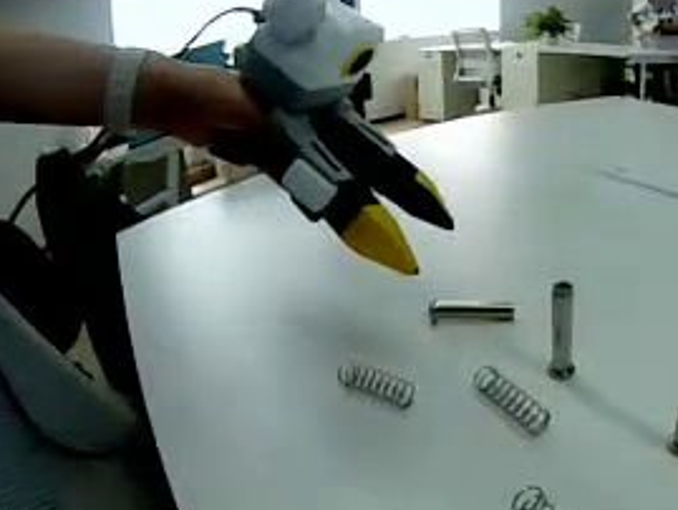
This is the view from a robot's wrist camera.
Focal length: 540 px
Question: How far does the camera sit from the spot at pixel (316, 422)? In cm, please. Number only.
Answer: 29.8

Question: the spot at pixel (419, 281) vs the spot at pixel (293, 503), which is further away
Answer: spot at pixel (419, 281)

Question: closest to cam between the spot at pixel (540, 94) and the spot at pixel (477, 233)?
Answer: spot at pixel (477, 233)

